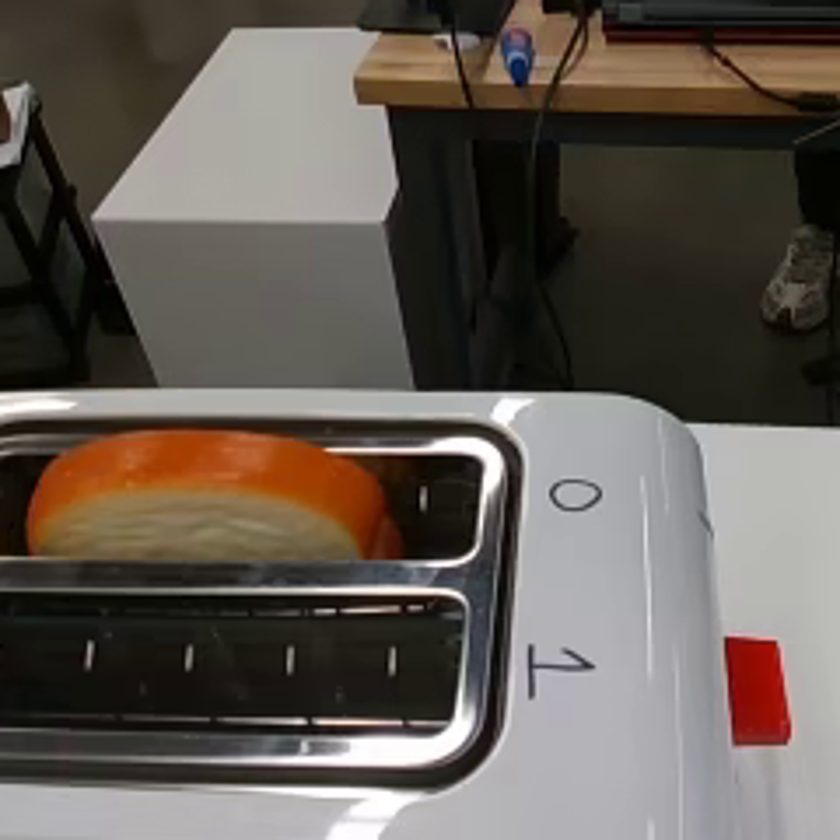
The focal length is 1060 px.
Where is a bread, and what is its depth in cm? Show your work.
Position in the image: (197, 495)
Endpoints: (36, 495), (383, 495)
Span in pixels = 383 - 36 = 347 px
Real span: about 8.7 cm
Distance = focal length * real span / span in pixels = 1060 * 8.7 / 347 = 26.6 cm
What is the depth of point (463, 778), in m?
0.218
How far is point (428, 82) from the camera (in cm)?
109.5
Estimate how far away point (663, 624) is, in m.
0.246
